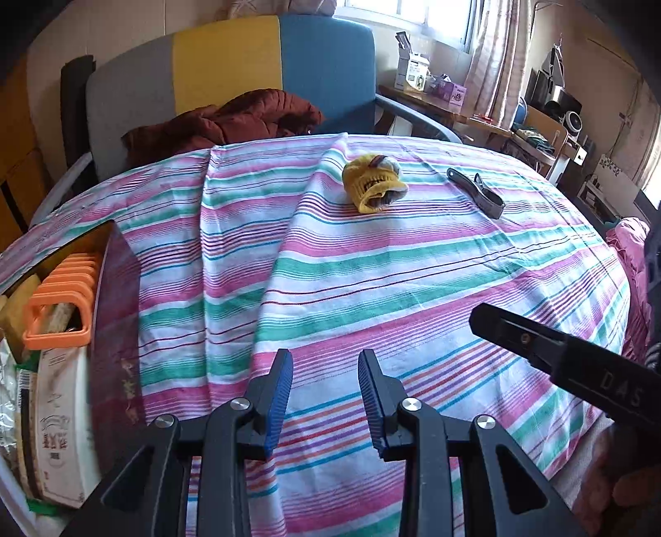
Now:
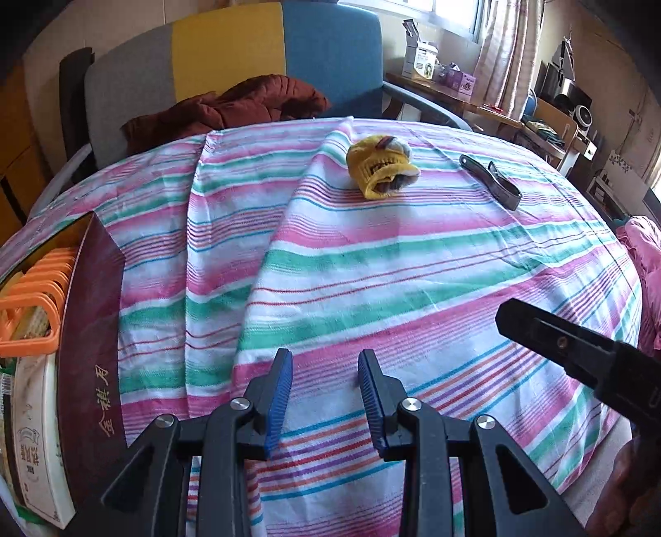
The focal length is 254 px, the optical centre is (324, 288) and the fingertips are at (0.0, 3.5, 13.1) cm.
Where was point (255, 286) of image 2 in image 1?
[268, 288]
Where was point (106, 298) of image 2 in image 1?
[126, 300]
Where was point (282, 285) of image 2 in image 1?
[290, 288]
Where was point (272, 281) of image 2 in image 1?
[281, 284]
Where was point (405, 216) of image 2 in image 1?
[395, 228]
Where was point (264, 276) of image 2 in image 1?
[274, 280]
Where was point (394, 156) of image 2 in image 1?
[385, 174]
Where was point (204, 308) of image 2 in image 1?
[220, 309]
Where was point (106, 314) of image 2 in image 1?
[127, 315]
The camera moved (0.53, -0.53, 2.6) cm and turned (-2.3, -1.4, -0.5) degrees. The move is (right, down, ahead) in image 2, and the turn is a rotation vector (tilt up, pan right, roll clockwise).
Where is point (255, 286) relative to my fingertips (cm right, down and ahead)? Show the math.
Same point in image 1: (268, 288)
Lens distortion: small
With the camera's turn undone = (268, 288) rotated by (2.3, 1.4, 0.5) degrees = (274, 277)
Parallax in x = 274 − 255 = 19 px
Pixels from centre = 274 − 324 = -50 px
Depth = (focal length × move right − pixels from centre × move ahead) / parallax = (254 × 0.53 − (-50) × 2.6) / 19 = (134.62 − (-130)) / 19 = 264.62 / 19 = 13.9 cm
Right of the camera = (x − centre x) × depth / focal length = (255 − 324) × 13.9 / 254 = -3.8 cm
Down from the camera = (y − centre y) × depth / focal length = (286 − 288) × 13.9 / 254 = -0.1 cm
Offset = (right, down, depth) − fingertips = (-3.8, -0.1, 13.9) − (0.0, 3.5, 13.1) = (-3.8, -3.6, 0.8) cm
Would the fingertips close on that exact spot? no
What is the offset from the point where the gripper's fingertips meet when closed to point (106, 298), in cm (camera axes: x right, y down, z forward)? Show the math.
Same point in image 1: (126, 300)
Lens distortion: too large to triangulate
Estimated depth ≈ 11.7 cm
Right of the camera ≈ -13.9 cm
Down from the camera ≈ 0.6 cm
Offset = (right, down, depth) − fingertips = (-13.9, 0.6, 11.7) − (0.0, 3.5, 13.1) = (-13.9, -2.9, -1.4) cm
Would the fingertips close on that exact spot? no
